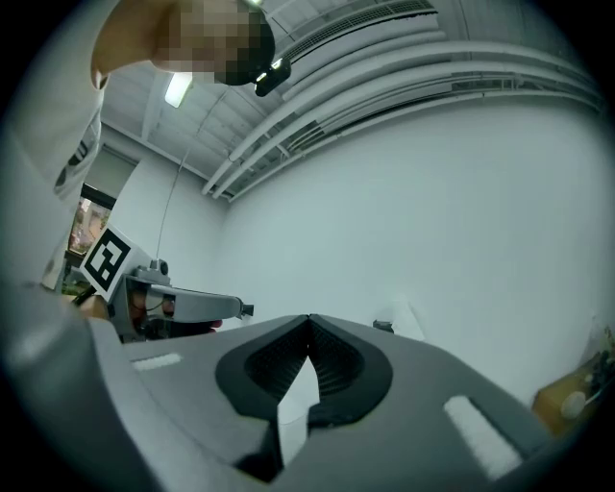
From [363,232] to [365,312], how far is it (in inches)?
17.36

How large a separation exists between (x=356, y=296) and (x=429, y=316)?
14.22 inches

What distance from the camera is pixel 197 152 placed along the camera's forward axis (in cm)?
158.2

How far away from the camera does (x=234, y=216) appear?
2.020 m

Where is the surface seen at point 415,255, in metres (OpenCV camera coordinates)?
(0.513, 0.054, 0.609)

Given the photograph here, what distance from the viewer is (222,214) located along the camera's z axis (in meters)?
2.242

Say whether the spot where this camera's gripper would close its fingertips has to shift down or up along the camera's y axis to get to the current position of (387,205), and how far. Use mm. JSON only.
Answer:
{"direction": "up", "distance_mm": 280}

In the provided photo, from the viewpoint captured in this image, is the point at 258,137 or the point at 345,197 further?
the point at 258,137

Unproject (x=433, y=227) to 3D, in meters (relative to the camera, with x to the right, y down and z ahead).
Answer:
(0.619, -0.083, 0.590)

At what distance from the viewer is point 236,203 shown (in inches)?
85.14

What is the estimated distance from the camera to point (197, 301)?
0.394ft

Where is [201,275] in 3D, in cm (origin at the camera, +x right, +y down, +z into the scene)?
(-155.1, 45.1, 177.5)

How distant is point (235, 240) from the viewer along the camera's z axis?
172.8 centimetres

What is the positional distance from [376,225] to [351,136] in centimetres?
98.7

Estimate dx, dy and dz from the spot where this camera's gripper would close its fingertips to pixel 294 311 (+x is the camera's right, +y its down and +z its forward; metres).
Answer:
(-0.091, 0.391, 0.786)

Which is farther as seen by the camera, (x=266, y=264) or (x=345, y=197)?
(x=266, y=264)

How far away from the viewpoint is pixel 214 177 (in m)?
1.655

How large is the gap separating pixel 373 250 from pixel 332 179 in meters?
0.678

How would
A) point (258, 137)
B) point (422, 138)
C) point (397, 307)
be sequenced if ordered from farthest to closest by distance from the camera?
point (258, 137)
point (422, 138)
point (397, 307)

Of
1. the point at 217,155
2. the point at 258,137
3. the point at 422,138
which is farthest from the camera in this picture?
the point at 217,155

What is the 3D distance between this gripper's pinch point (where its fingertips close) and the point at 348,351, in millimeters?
51

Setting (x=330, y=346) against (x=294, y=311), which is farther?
(x=294, y=311)

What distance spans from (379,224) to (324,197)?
490 mm

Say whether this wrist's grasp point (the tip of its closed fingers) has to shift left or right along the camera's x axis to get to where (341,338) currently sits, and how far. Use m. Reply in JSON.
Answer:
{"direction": "right", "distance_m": 0.025}

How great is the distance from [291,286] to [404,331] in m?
0.715

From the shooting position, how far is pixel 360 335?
0.071 m

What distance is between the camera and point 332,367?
0.244 feet
